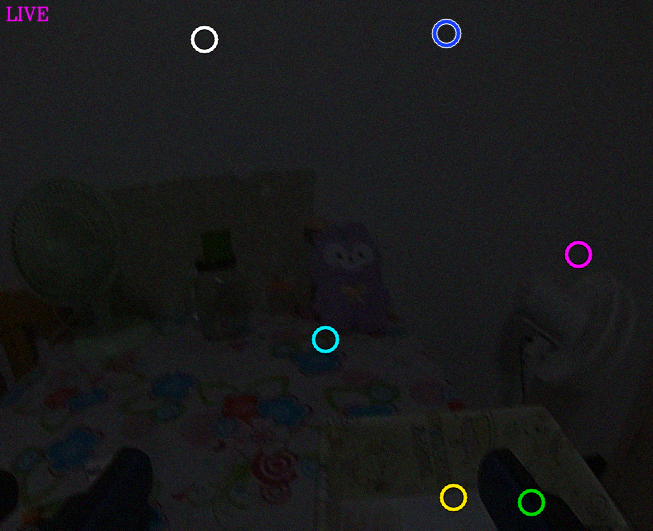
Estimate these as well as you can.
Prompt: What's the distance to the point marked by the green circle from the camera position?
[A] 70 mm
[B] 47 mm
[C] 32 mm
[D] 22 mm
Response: A

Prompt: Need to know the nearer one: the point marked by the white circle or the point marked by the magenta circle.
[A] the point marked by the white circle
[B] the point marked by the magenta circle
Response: A

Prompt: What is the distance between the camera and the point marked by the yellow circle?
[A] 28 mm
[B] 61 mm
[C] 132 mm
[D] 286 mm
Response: D

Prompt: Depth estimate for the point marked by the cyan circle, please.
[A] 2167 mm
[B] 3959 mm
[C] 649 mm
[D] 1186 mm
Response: C

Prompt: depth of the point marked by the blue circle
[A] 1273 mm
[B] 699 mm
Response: B

